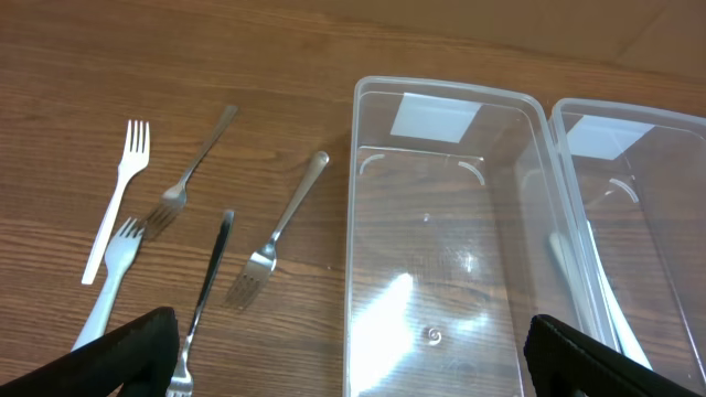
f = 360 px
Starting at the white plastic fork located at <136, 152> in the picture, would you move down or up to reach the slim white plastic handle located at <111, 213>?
down
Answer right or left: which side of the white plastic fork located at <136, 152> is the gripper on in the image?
right
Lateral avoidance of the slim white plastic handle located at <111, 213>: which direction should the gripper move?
right
